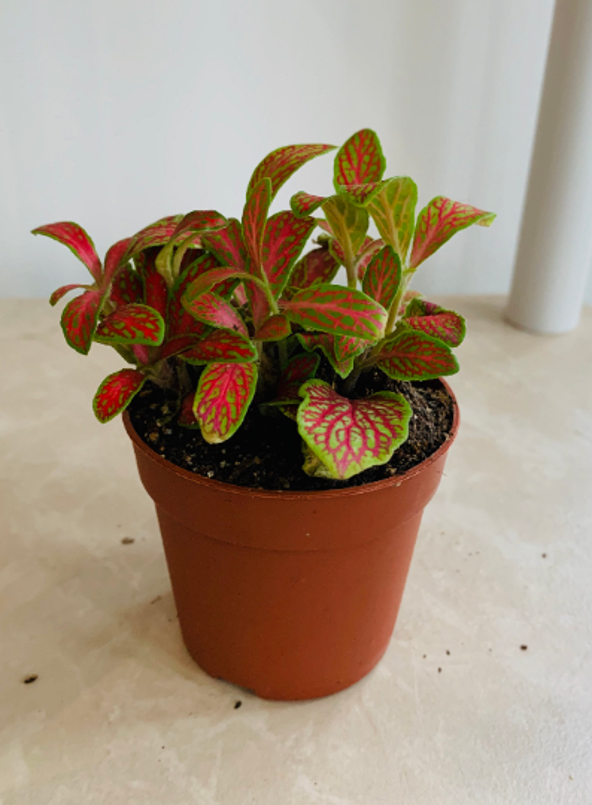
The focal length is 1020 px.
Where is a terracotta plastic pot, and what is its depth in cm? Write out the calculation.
Location: (288, 571)
Edge pixels: (169, 568), (404, 574)
Span in pixels = sqrt((404 - 169)^2 + (574 - 568)^2) = 235 px
Physical span ≈ 6.4 cm
Depth = focal length * physical span / span in pixels = 1020 * 6.4 / 235 = 27.8 cm
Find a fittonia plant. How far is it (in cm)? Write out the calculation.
Location: (276, 309)
Edge pixels: (66, 327), (491, 219)
Span in pixels = sqrt((491 - 66)^2 + (327 - 219)^2) = 439 px
Physical span ≈ 11.0 cm
Depth = focal length * physical span / span in pixels = 1020 * 11.0 / 439 = 25.6 cm
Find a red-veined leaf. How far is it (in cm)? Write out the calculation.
Location: (351, 428)
Edge pixels: (297, 421), (406, 434)
Span in pixels = sqrt((406 - 297)^2 + (434 - 421)^2) = 110 px
Physical span ≈ 2.6 cm
Depth = focal length * physical span / span in pixels = 1020 * 2.6 / 110 = 24.1 cm
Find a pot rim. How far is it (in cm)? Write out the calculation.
Location: (301, 494)
Edge pixels: (134, 446), (448, 449)
Span in pixels = sqrt((448 - 134)^2 + (449 - 446)^2) = 314 px
Physical span ≈ 7.8 cm
Depth = focal length * physical span / span in pixels = 1020 * 7.8 / 314 = 25.3 cm
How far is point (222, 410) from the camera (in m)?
0.24
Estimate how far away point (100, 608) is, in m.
0.34
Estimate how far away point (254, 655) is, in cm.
29.3
